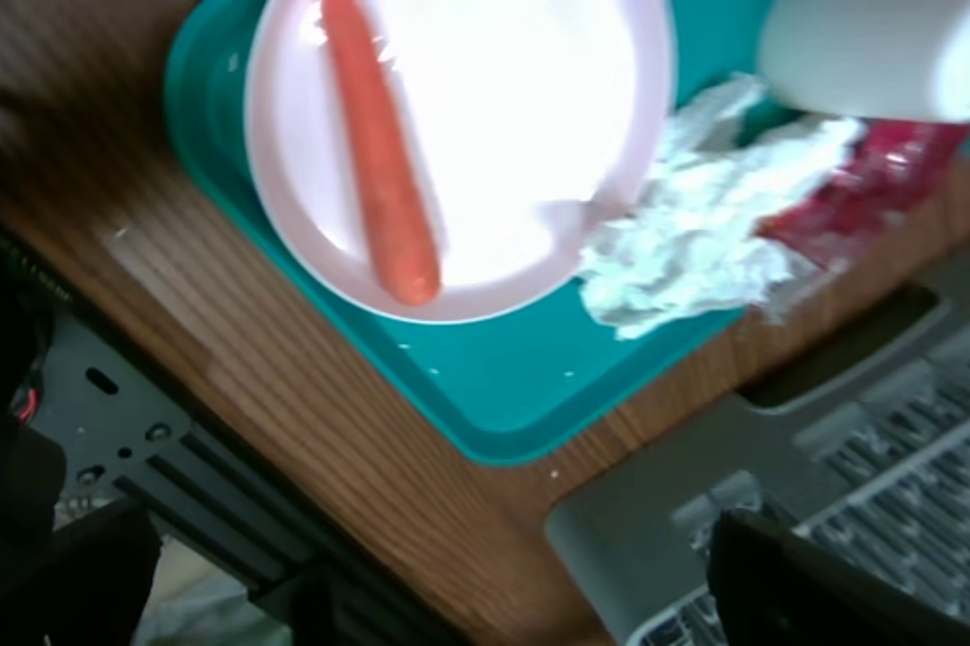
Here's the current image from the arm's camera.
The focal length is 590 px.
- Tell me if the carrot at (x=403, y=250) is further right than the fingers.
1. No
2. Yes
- 1
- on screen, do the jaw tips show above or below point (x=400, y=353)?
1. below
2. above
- 1
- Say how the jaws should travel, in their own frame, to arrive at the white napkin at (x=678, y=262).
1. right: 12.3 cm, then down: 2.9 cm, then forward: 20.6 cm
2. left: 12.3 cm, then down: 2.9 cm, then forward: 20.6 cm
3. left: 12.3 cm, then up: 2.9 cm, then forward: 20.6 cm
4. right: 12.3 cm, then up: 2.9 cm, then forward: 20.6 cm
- 1
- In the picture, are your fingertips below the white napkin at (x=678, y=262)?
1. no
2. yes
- 2
